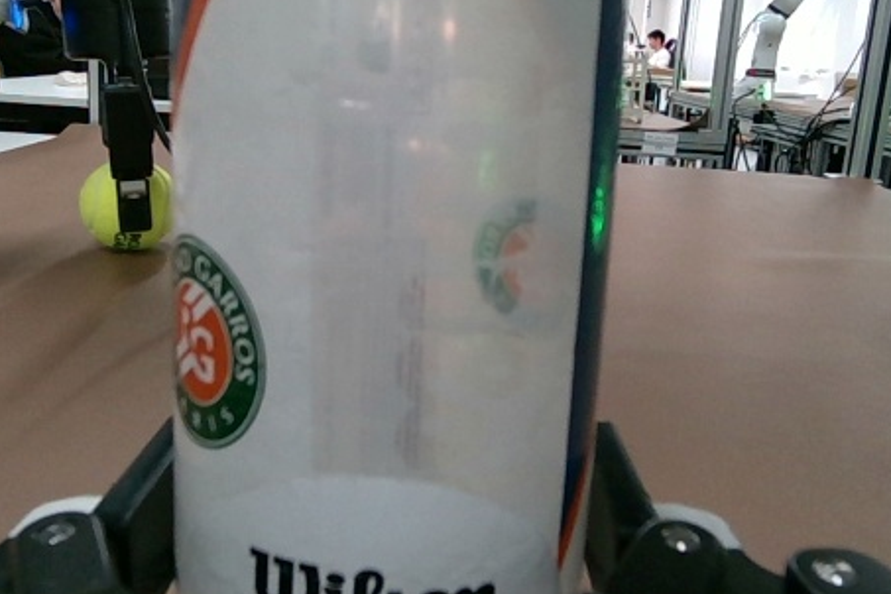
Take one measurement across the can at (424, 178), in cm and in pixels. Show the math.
Real size ≈ 6.0 cm
Edge pixels: (178, 178), (610, 178)
Size in the image = 610 − 178 = 432 px
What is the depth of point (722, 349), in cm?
44.4
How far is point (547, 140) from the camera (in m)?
0.10
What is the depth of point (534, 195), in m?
0.10
